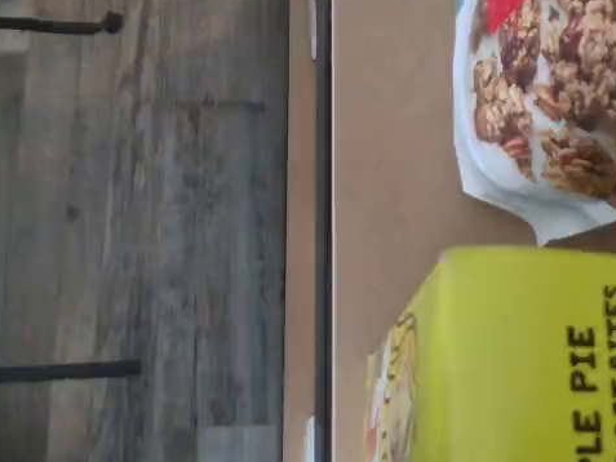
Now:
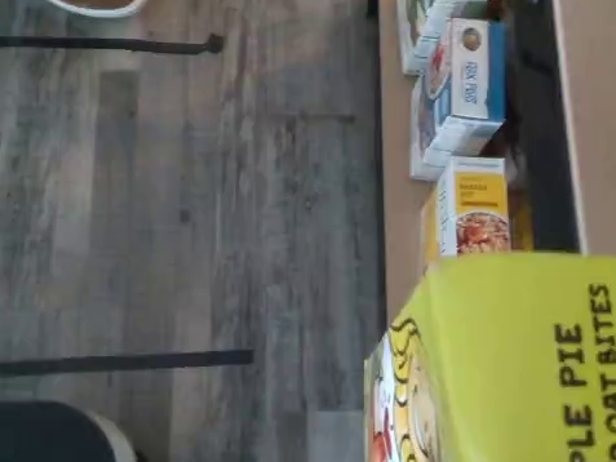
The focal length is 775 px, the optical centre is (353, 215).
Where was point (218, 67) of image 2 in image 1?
[115, 49]
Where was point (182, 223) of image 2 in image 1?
[69, 221]
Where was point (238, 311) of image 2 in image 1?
[127, 318]
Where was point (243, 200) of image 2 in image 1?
[137, 196]
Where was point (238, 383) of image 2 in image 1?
[123, 397]
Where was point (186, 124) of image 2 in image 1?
[77, 112]
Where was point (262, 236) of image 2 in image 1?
[157, 236]
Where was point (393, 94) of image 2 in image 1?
[301, 82]
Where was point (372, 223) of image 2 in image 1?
[279, 222]
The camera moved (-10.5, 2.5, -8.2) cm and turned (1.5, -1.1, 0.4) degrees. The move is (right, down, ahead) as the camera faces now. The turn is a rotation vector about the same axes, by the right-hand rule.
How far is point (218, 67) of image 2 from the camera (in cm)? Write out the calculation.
Match in image 1: (115, 49)
Lens distortion: small
With the camera's turn undone = (115, 49) rotated by (-1.5, 1.1, -0.4) degrees = (131, 73)
Parallax in x = 131 - 218 = -87 px
Pixels from centre = 131 - 353 = -222 px
Depth = (focal length · move right - pixels from centre · move ahead) / parallax = (775 · (-10.5) - (-222) · (-8.2)) / (-87) = (-8137.5 - 1820.4) / (-87) = -9957.9 / (-87) = 114.5 cm
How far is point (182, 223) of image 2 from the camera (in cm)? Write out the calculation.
Match in image 1: (69, 221)
Lens distortion: small
With the camera's turn undone = (69, 221) rotated by (-1.5, 1.1, -0.4) degrees = (86, 243)
Parallax in x = 86 - 182 = -96 px
Pixels from centre = 86 - 353 = -267 px
Depth = (focal length · move right - pixels from centre · move ahead) / parallax = (775 · (-10.5) - (-267) · (-8.2)) / (-96) = (-8137.5 - 2189.4) / (-96) = -10326.9 / (-96) = 107.6 cm
